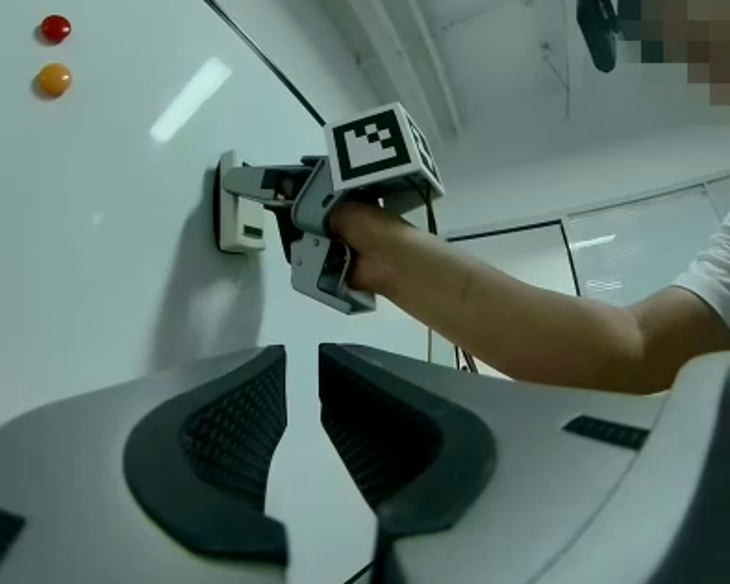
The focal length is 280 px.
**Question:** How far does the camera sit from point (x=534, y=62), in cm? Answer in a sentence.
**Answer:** The camera sees point (x=534, y=62) at a depth of 180.5 cm.

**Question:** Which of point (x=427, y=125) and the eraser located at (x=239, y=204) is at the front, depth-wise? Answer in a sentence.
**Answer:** Out of point (x=427, y=125) and the eraser located at (x=239, y=204), closest to the camera is the eraser located at (x=239, y=204).

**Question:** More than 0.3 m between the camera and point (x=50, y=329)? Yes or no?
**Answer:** no

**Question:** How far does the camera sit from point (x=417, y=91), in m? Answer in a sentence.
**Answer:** Point (x=417, y=91) lies at roughly 1.833 m from the camera.

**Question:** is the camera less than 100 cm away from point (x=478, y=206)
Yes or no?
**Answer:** no

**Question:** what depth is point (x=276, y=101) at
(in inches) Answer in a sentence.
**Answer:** The depth of point (x=276, y=101) is 14.1 in.

